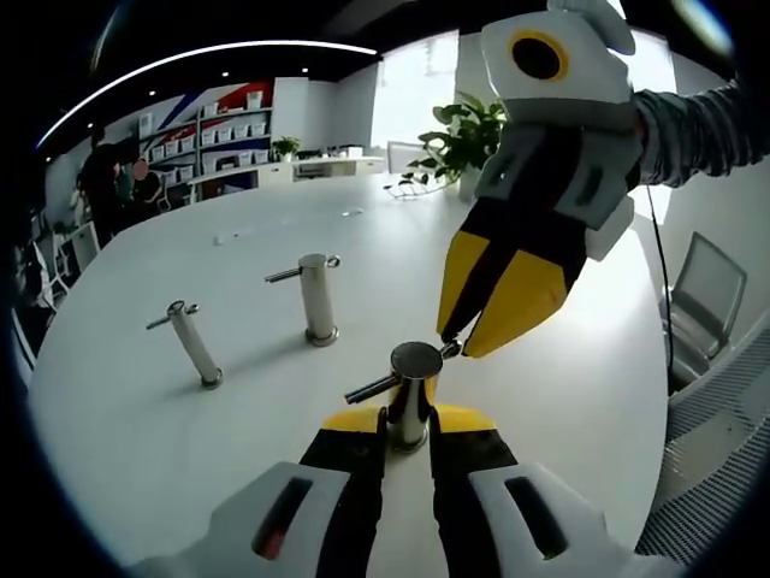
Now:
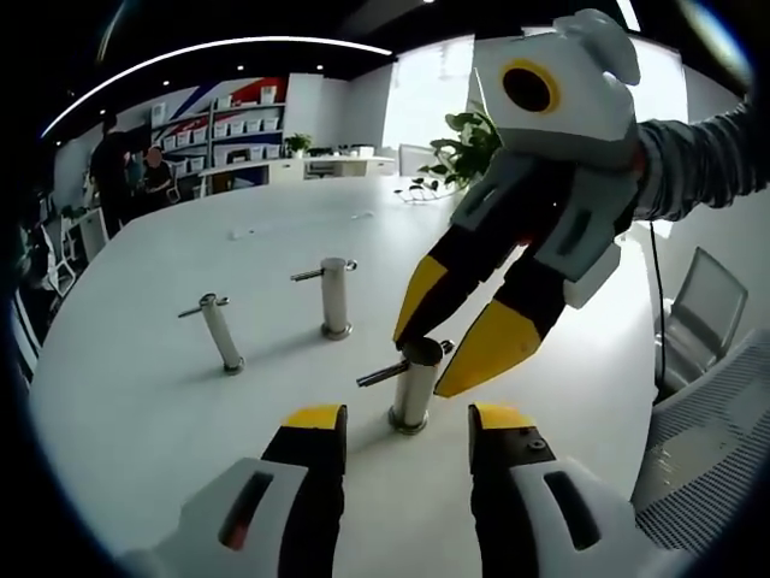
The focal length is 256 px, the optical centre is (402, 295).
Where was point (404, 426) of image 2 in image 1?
[402, 445]
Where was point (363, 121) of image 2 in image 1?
[351, 121]
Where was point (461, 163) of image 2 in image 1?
[450, 155]
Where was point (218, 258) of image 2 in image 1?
[201, 264]
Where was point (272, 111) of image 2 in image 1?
[259, 116]
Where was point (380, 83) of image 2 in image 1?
[366, 83]
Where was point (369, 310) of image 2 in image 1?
[359, 311]
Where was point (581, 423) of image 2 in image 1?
[598, 423]
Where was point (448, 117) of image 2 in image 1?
[435, 110]
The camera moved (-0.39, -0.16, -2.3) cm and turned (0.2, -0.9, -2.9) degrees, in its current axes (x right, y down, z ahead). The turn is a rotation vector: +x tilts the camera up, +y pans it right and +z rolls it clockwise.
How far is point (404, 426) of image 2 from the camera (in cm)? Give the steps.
Match in image 1: (402, 445)
Lens distortion: too large to triangulate
Estimated depth ≈ 14.2 cm
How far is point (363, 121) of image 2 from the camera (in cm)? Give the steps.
Match in image 1: (351, 121)
Lens distortion: too large to triangulate
Estimated depth ≈ 401.3 cm
